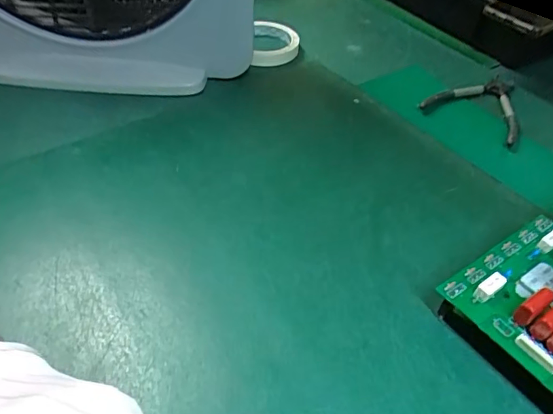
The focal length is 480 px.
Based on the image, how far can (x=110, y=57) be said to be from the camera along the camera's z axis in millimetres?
542

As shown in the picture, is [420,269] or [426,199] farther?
[426,199]

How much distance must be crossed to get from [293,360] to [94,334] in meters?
0.140

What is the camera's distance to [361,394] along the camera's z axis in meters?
0.312

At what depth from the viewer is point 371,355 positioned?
0.333 meters

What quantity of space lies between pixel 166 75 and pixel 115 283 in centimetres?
28.3

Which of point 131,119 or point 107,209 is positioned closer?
point 107,209

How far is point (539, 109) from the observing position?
57.3 centimetres

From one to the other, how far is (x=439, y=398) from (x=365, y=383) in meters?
0.048

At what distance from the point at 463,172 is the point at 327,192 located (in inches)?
5.68

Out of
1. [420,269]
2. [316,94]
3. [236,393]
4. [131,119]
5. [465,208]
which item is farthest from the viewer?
[316,94]

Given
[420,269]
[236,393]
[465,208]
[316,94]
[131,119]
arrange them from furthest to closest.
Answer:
[316,94] → [131,119] → [465,208] → [420,269] → [236,393]

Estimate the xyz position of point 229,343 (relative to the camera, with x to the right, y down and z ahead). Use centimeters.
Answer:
(-3.2, 9.5, 32.9)

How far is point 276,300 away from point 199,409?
0.096 m

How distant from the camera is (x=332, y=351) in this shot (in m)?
0.331

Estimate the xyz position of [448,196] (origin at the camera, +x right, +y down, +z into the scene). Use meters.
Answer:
(0.161, -0.010, 0.447)

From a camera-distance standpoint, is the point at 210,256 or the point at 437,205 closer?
the point at 210,256

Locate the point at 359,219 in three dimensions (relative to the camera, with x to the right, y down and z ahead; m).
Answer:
(0.072, 0.011, 0.418)

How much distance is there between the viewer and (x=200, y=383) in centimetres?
31.2

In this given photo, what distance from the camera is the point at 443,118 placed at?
54.2cm

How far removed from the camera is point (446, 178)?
18.18 inches

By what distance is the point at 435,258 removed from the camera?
0.392 metres

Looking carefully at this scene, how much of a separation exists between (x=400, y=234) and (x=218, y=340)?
0.594 ft
